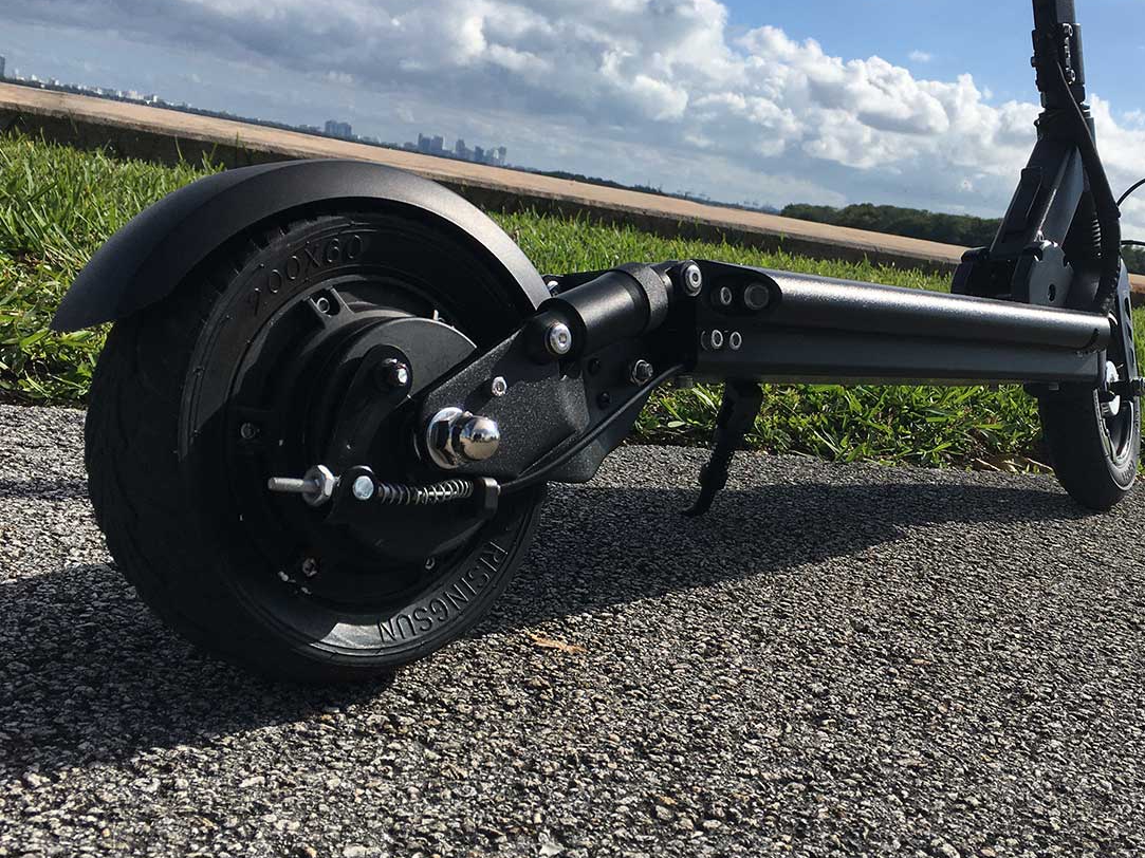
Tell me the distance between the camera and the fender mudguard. Around 77.2 cm
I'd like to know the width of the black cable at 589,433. Around 0.5 cm
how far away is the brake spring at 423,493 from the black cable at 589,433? Around 11.1 cm
